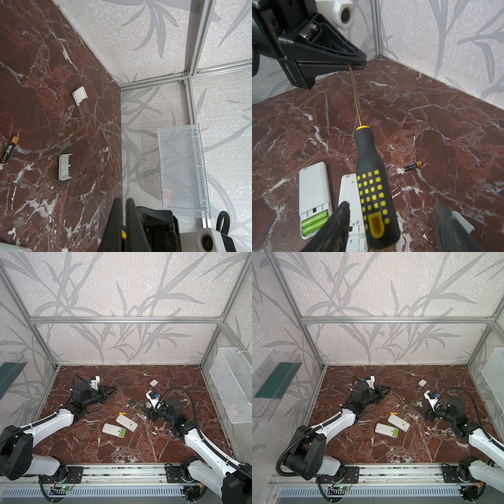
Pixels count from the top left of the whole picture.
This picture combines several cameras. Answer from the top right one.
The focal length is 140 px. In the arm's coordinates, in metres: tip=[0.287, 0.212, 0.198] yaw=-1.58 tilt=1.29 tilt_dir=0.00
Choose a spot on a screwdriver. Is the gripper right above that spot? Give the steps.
Screwdriver: pixel (371, 187)
Where the gripper would land: (388, 210)
Offset right in the image ≈ -0.012 m
Offset up in the image ≈ 0.012 m
Image right, in the arm's axes = (cos(yaw), sin(yaw)) = (cos(-1.58), sin(-1.58)) = (-0.009, -1.000)
Image up, in the arm's axes = (-sin(yaw), cos(yaw)) = (1.000, -0.009)
Move = offset right × image right + offset up × image up = -0.012 × (-0.009, -1.000) + 0.012 × (1.000, -0.009) = (0.012, 0.012) m
Goal = tip + move = (0.287, 0.212) + (0.012, 0.012) = (0.299, 0.224) m
Length of the move = √(0.012² + 0.012²) = 0.017 m
Lined up (within 0.02 m)? 0.017 < 0.02, so yes
